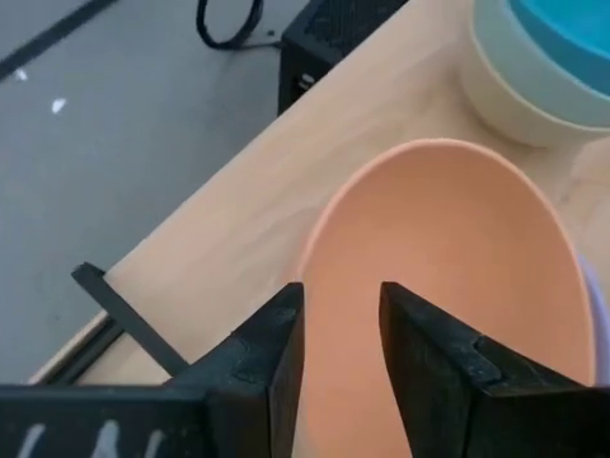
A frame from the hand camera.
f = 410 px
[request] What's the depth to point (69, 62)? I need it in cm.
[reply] 141.1 centimetres.
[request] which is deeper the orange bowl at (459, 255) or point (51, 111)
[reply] Point (51, 111).
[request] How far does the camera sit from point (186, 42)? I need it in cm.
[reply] 147.3 centimetres.
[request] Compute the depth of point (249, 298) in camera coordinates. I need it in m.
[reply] 0.272 metres.
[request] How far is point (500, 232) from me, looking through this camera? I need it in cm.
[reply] 19.2 centimetres.
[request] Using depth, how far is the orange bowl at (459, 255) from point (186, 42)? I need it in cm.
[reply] 152.7 centimetres.
